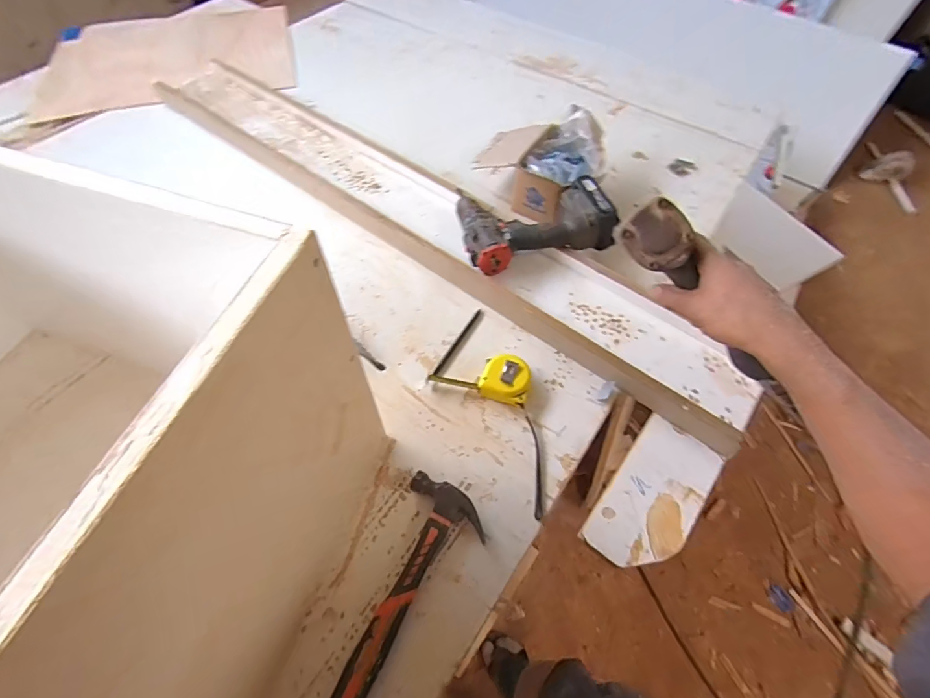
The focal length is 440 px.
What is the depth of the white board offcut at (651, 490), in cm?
55.4
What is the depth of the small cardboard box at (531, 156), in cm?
81.8
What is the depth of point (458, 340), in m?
0.660
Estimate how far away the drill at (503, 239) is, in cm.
73.0
